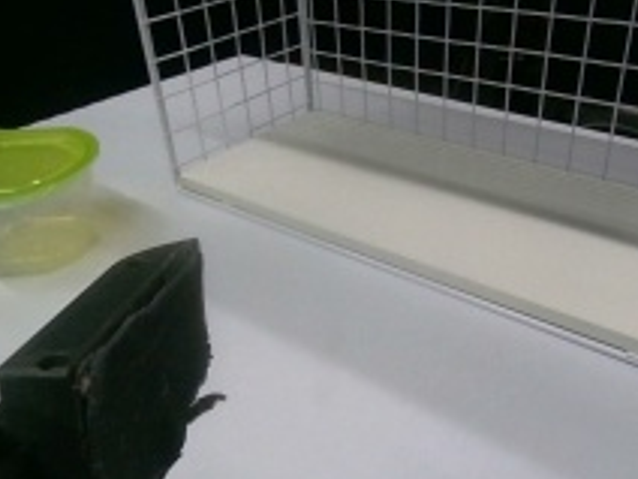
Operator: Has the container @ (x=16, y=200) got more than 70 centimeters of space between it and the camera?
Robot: No
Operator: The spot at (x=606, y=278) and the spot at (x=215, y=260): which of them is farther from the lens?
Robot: The spot at (x=215, y=260)
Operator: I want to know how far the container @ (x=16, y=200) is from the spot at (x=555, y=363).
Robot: 29.7 centimeters
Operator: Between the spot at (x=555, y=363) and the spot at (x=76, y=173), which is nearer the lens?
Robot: The spot at (x=555, y=363)
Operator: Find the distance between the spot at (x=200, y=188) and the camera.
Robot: 48.0 centimeters
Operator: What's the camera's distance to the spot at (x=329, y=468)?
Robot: 27.0 centimeters
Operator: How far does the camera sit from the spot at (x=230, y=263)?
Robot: 41.1 centimeters
